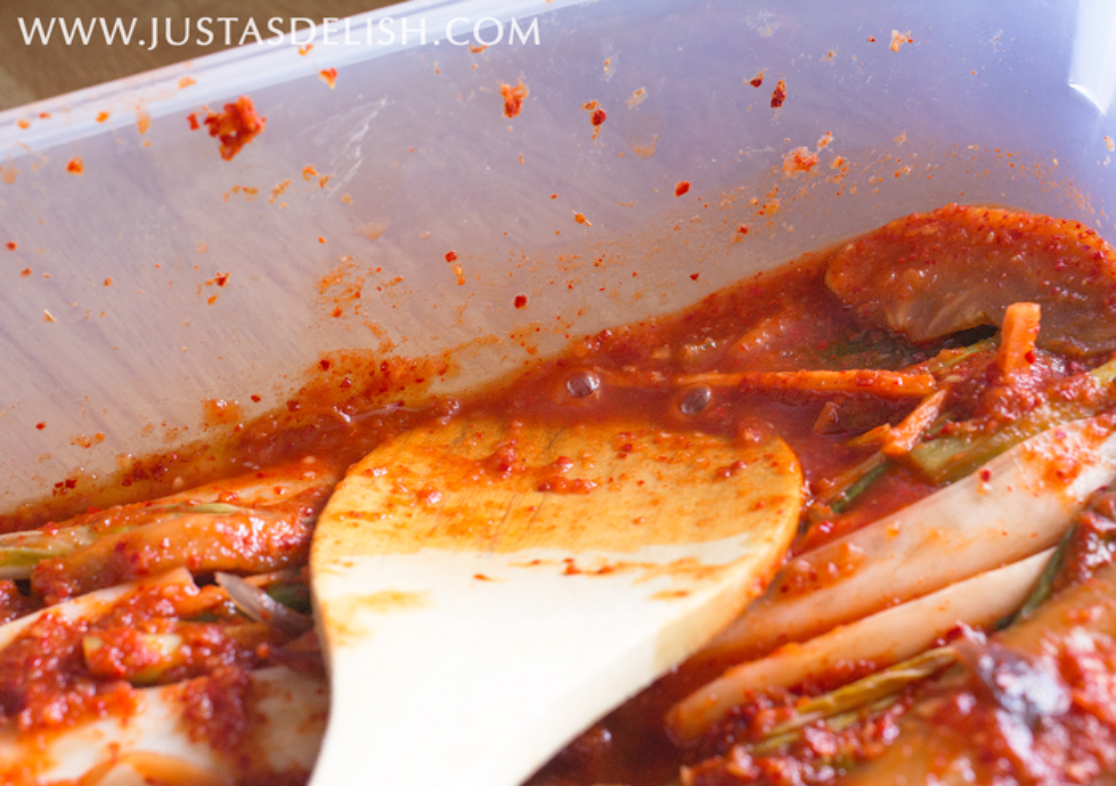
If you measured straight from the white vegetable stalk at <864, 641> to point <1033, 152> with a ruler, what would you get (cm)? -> 10
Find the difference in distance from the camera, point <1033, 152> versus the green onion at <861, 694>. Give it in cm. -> 6
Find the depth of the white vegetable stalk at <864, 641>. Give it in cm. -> 14
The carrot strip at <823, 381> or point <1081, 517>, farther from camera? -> carrot strip at <823, 381>
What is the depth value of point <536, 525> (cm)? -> 16
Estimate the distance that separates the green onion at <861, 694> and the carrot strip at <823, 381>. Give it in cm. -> 6
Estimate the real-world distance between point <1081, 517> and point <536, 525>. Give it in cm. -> 8
